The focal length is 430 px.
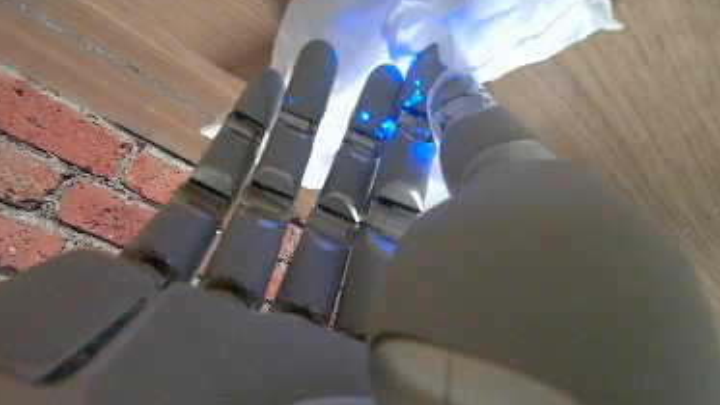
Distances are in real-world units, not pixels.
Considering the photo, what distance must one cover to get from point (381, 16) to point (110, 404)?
120 mm

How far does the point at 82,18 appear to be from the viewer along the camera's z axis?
264mm

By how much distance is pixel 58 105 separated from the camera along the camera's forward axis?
0.506 m

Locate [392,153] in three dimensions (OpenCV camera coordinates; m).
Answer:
(0.010, -0.014, 0.134)

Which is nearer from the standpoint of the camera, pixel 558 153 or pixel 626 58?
pixel 626 58

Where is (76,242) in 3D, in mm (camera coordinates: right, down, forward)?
(-363, 47, 523)

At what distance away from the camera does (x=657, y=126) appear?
0.553 feet

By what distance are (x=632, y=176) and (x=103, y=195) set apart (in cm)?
57.0

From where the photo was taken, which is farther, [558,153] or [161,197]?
[161,197]

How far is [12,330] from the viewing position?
0.056m

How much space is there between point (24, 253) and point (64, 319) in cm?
56.4

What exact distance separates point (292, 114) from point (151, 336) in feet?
0.280

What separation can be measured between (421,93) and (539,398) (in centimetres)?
10.3

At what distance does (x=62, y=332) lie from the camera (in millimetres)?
58

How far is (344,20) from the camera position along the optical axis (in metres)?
0.141

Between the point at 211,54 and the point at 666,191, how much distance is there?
0.246 meters

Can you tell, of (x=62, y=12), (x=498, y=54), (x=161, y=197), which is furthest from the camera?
(x=161, y=197)

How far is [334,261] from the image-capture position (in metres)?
0.119

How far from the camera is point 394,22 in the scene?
0.134 meters

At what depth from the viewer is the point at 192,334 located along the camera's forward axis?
0.064m

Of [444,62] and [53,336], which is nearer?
[53,336]

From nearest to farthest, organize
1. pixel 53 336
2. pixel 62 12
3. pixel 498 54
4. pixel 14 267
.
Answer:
pixel 53 336 → pixel 498 54 → pixel 62 12 → pixel 14 267

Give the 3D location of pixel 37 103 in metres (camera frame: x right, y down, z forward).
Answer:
(-0.388, -0.110, 0.492)
